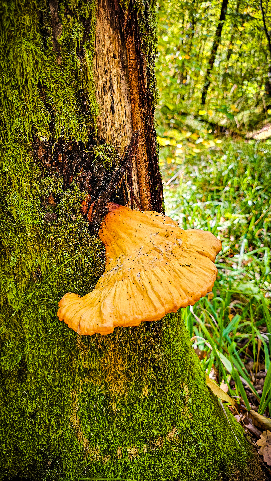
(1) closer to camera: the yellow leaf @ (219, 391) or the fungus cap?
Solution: fungus cap
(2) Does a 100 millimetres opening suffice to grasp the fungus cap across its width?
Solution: no
